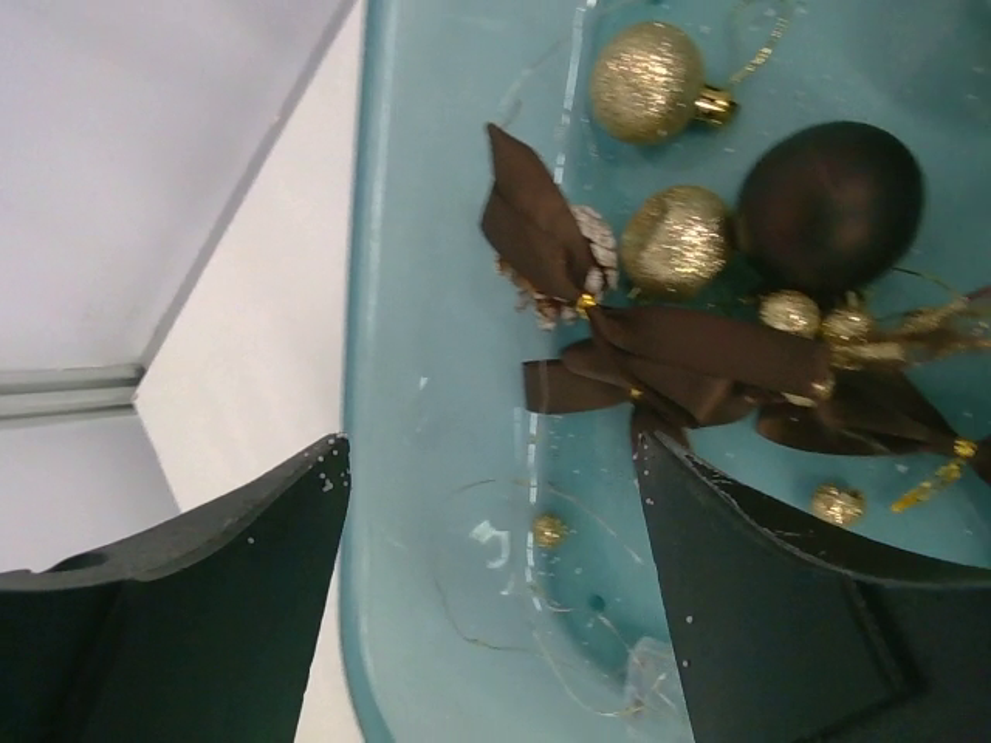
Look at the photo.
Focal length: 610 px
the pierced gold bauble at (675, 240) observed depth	18.4 centimetres.
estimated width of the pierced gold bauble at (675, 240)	3.6 centimetres.
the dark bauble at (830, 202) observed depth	15.4 centimetres.
